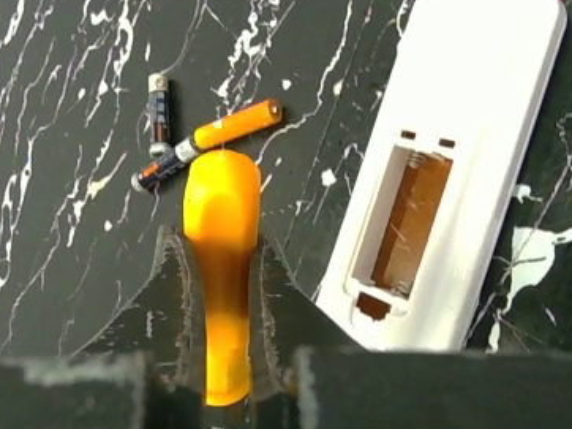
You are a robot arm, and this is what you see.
- d_depth(point (144,141), point (150,309)): 8.5 inches
- point (10,11) camera depth: 17.1 inches
- point (108,136)–point (68,285) distance: 3.3 inches
- point (511,227) distance from lens: 7.8 inches
- point (68,285) depth: 13.1 inches
